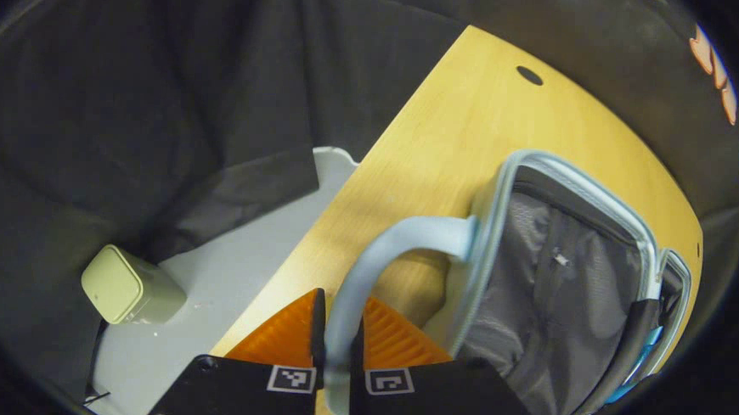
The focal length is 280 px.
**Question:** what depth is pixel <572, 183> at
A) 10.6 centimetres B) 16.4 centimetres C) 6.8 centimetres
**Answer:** B

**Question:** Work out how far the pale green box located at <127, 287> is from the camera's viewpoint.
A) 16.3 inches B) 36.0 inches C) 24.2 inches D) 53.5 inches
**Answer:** A

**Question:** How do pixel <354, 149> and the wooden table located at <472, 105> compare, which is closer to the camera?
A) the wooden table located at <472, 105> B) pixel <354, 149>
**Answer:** A

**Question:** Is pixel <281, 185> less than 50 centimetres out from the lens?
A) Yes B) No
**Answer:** B

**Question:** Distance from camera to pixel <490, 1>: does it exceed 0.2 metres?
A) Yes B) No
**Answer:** A

